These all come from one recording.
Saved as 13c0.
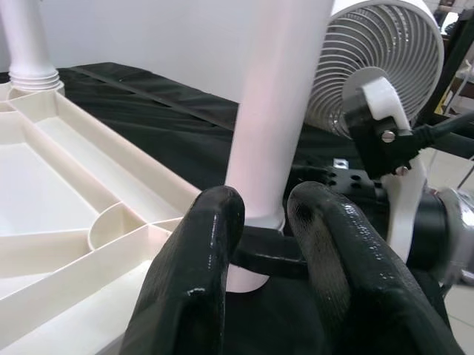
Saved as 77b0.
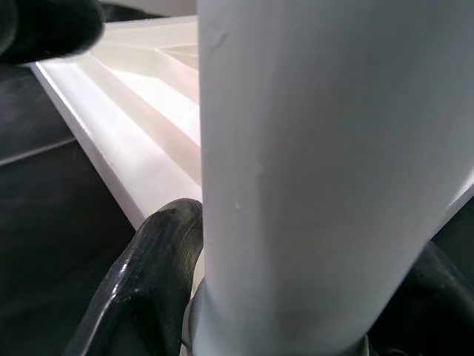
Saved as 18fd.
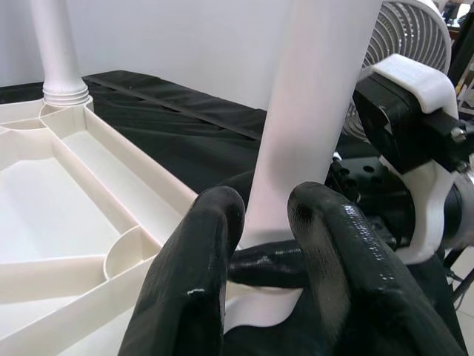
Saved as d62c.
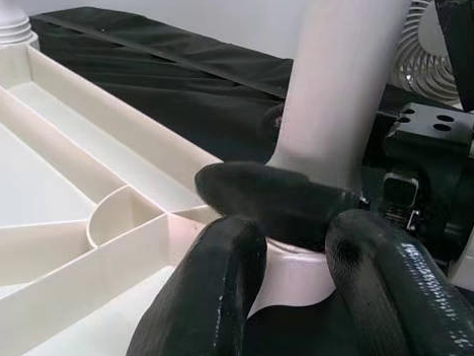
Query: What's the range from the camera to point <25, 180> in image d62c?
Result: 24.0 cm
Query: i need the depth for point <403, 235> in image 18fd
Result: 15.6 cm
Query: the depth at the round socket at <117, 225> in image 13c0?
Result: 20.4 cm
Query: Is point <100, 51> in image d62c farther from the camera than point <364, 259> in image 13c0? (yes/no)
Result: Yes
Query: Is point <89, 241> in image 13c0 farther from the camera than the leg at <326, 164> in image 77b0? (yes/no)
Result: Yes
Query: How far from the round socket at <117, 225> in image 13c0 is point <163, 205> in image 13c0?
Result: 4.9 cm
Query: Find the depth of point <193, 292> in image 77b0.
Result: 7.0 cm
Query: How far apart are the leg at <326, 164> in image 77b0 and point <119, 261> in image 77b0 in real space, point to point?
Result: 4.5 cm
